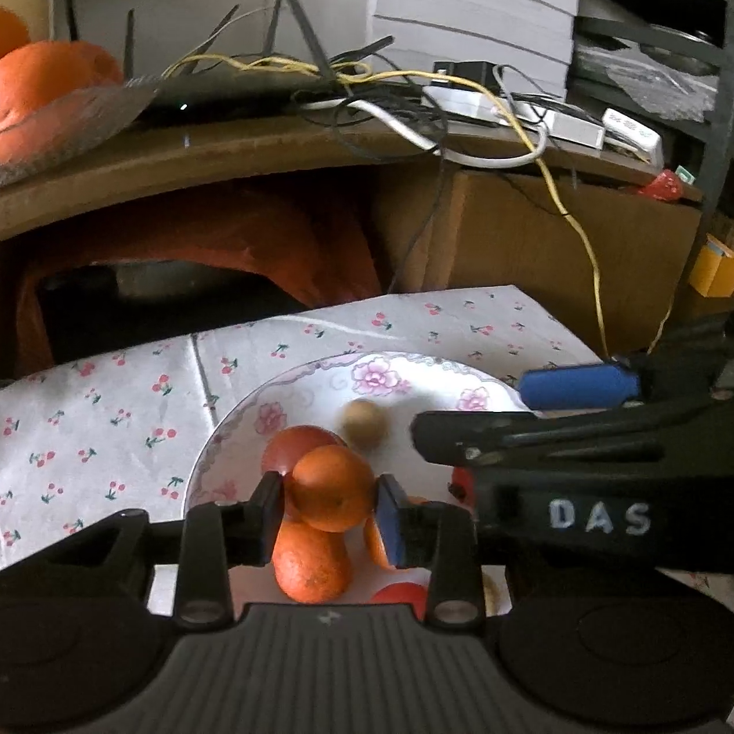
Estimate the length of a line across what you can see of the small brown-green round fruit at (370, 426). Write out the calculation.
True size ≈ 2.5 cm
Opposite edges: (341, 417), (387, 432)
Size in the image = sqrt((387 - 341)^2 + (432 - 417)^2) = 48 px
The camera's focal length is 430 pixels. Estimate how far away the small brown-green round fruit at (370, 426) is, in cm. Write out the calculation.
Distance from the camera = focal length * true size / size in the image = 430 * 2.5 / 48 = 22.4 cm
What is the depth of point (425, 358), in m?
0.23
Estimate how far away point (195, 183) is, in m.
0.24
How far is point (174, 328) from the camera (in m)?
0.36
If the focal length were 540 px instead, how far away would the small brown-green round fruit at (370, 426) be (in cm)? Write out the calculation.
Distance from the camera = focal length * true size / size in the image = 540 * 2.5 / 48 = 28.1 cm
